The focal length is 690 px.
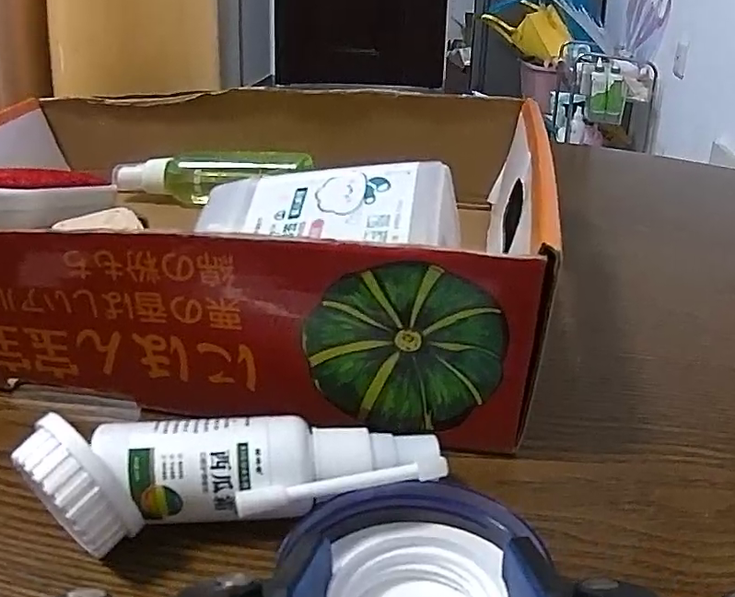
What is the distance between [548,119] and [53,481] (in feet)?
7.999

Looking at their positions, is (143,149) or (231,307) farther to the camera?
(143,149)

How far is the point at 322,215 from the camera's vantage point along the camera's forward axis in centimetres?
21.4

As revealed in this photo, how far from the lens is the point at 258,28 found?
14.046 ft

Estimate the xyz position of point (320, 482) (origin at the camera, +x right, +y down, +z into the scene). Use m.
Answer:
(-0.013, 0.047, 0.173)

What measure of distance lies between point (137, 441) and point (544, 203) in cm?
14.1

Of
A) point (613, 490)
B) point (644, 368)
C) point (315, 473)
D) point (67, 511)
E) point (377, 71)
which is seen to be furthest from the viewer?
point (377, 71)

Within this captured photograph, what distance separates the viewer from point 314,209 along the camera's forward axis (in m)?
0.217

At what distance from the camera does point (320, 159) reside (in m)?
0.411

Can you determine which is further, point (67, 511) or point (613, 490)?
point (613, 490)

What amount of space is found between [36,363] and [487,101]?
27.3 cm

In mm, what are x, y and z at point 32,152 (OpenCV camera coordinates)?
(-223, -103, 414)

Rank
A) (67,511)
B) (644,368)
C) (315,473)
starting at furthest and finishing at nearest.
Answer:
(644,368), (315,473), (67,511)

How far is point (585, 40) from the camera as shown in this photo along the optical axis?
2.285 m

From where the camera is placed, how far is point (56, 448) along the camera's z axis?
6.23 inches

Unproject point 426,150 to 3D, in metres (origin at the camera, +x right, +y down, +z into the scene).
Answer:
(0.034, -0.088, 0.398)

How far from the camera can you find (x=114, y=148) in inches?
17.01

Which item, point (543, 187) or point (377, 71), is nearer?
point (543, 187)

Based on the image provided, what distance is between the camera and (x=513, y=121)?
1.244 feet

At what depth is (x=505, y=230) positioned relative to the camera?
30.9 cm

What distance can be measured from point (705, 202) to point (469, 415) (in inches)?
13.92

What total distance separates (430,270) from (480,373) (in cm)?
3.6

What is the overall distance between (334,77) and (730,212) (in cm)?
446.4
